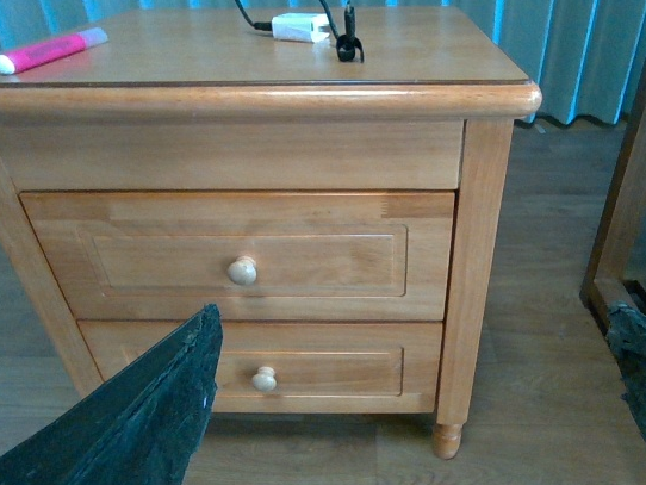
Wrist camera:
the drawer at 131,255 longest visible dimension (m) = 0.367
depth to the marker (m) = 0.373
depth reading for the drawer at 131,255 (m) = 0.430
